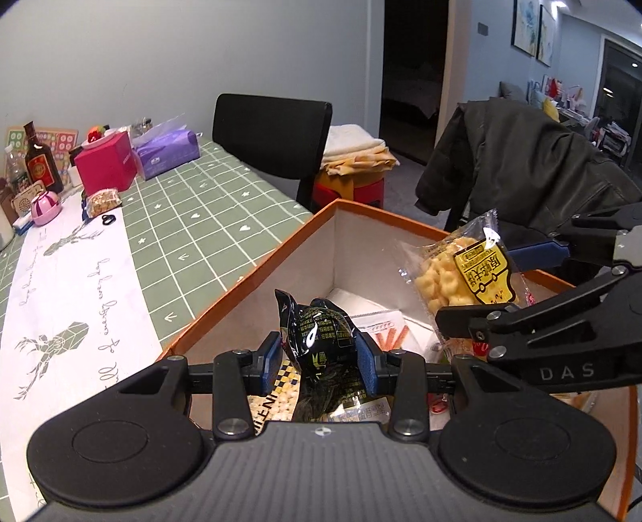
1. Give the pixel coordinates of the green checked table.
192,217
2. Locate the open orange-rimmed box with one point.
280,249
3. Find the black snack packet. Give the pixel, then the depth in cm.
321,341, 13.4 centimetres
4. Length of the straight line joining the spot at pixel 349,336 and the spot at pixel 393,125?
326.6 centimetres.
